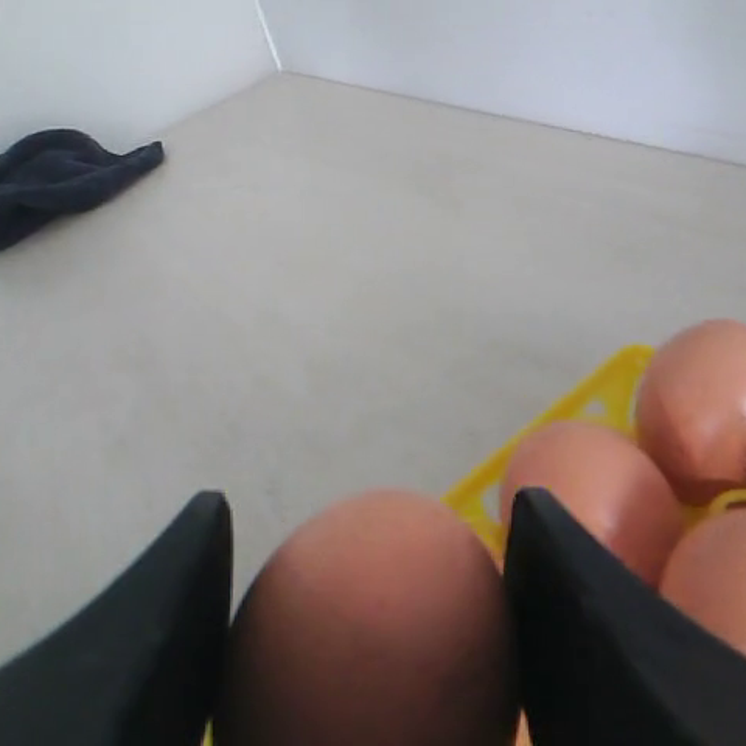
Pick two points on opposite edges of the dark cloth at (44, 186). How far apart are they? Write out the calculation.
True size ≈ 8.0 cm
Opposite edges: (24, 138), (58, 218)
Size in the image = √((58 − 24)² + (218 − 138)²) = 87 px
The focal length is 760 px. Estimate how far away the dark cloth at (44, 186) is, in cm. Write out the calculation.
Distance = focal length × true size / size in the image = 760 × 8.0 / 87 = 69.9 cm
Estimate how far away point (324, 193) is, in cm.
55.3
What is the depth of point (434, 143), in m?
0.561
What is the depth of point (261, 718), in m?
0.091
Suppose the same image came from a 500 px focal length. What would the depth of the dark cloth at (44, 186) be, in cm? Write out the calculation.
Distance = focal length × true size / size in the image = 500 × 8.0 / 87 = 46.0 cm
